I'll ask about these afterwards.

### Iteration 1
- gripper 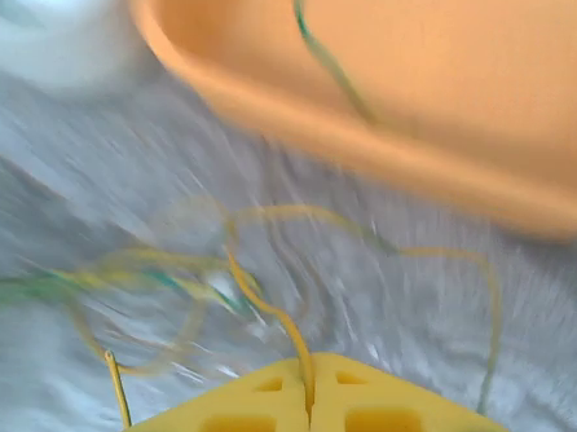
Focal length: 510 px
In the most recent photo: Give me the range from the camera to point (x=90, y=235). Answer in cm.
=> About 25.3 cm
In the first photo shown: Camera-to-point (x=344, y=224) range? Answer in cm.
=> About 24.9 cm

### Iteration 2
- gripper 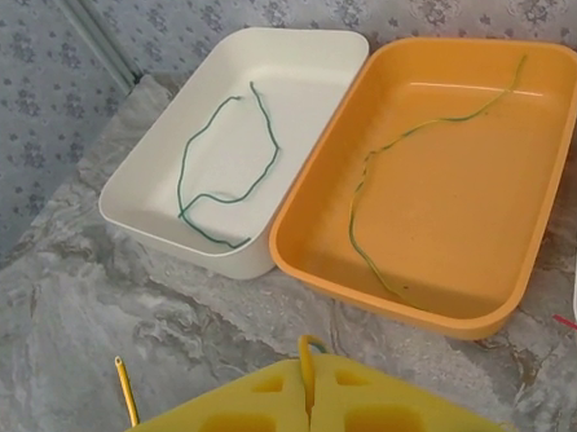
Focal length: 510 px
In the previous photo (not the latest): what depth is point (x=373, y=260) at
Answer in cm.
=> About 24.3 cm
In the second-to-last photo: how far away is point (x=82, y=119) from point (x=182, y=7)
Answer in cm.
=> About 8.6 cm

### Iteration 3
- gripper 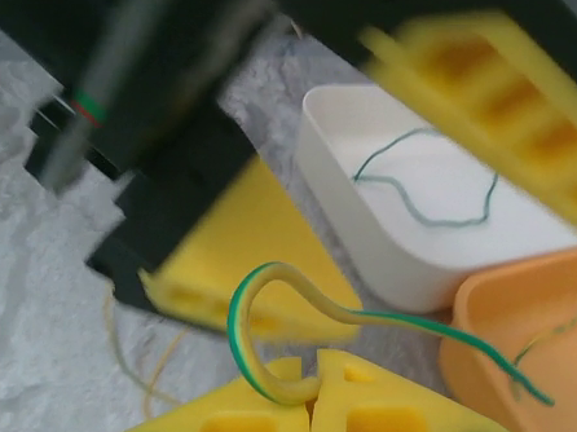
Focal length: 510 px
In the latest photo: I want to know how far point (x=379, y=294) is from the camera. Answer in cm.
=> About 42.6 cm

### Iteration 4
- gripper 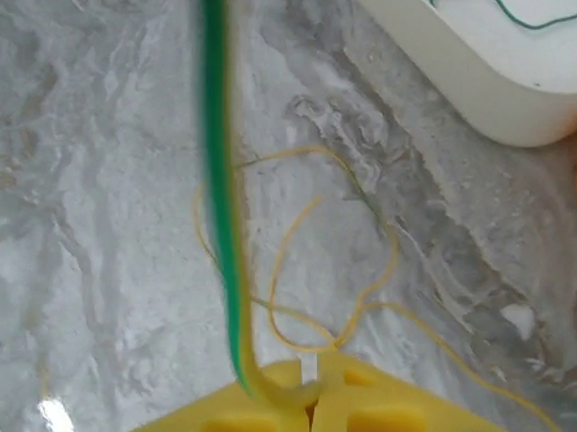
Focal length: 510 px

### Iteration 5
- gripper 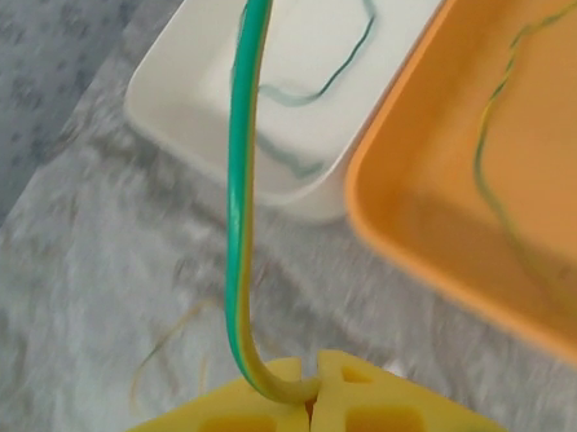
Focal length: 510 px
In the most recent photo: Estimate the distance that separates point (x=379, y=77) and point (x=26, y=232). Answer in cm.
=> About 45.1 cm
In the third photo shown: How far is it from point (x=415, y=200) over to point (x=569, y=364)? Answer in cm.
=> About 21.1 cm

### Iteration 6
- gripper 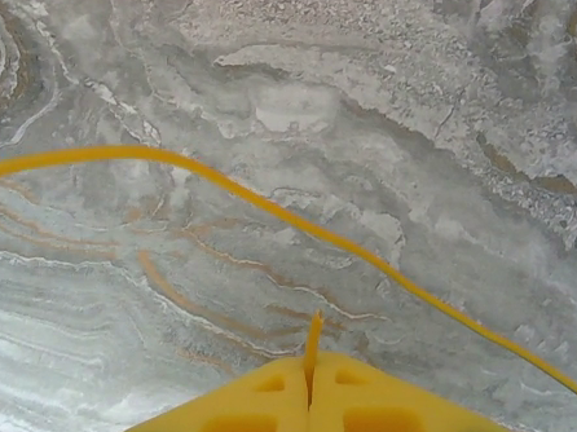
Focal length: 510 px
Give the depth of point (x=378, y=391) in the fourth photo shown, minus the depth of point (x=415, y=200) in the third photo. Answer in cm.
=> -46.9 cm
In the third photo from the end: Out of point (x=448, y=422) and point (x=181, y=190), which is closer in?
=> Point (x=448, y=422)
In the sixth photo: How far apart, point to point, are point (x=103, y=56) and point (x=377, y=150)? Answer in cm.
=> About 8.6 cm
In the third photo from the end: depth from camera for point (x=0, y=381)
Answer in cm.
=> About 31.2 cm
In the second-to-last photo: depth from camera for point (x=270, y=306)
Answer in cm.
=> About 40.8 cm
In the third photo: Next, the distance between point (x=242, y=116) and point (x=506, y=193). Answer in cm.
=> About 32.8 cm
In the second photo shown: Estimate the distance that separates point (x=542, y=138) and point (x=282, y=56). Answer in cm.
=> About 39.1 cm
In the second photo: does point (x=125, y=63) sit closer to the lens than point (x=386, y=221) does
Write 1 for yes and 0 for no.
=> 0
